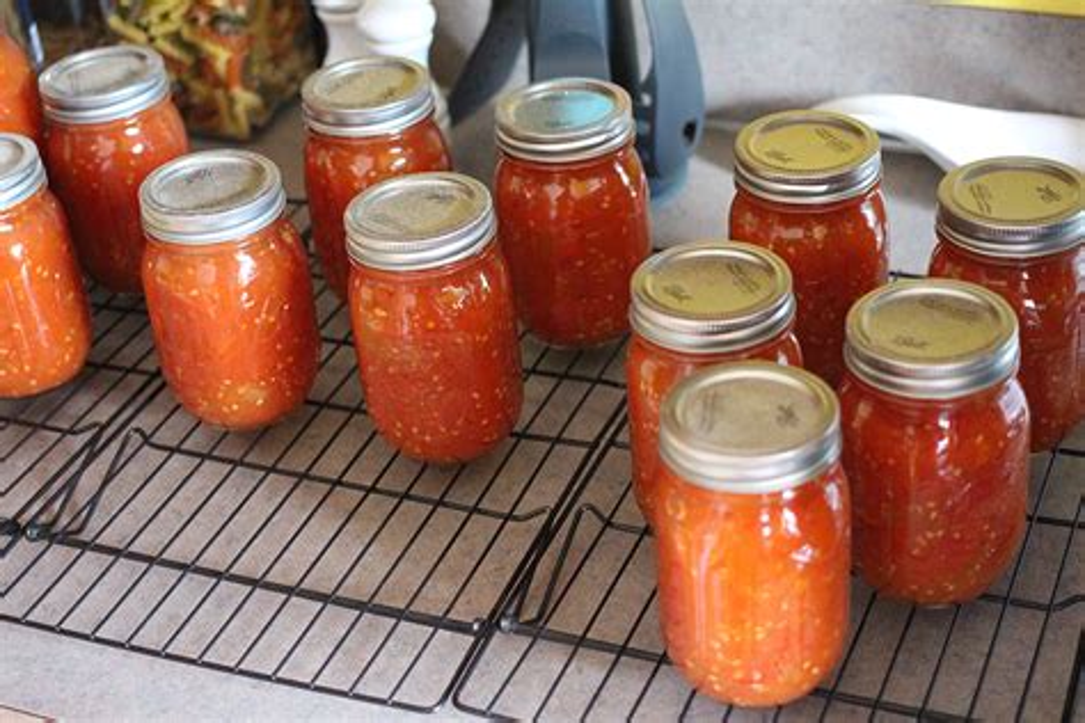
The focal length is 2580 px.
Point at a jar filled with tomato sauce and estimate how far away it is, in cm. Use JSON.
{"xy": [751, 531], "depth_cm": 105.2}
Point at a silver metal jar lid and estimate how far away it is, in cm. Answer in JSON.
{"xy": [749, 428], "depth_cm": 105.1}
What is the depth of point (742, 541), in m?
1.055
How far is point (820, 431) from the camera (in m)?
1.045
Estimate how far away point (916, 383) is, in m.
1.082
